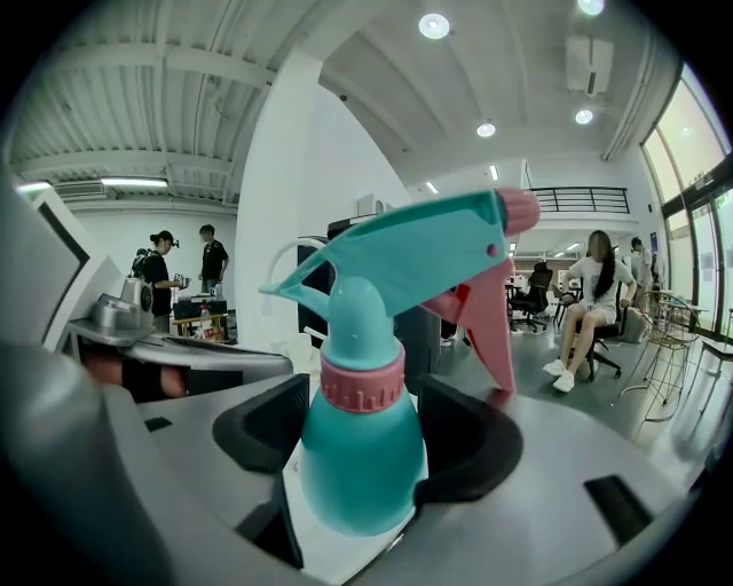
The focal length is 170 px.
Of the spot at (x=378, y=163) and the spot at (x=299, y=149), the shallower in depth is the spot at (x=299, y=149).
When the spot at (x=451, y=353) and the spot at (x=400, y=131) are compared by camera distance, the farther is the spot at (x=400, y=131).
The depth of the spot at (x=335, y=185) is 189 centimeters.
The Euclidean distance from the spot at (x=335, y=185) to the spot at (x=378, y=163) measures 122 centimeters.
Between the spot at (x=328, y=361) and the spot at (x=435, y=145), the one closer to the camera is the spot at (x=328, y=361).
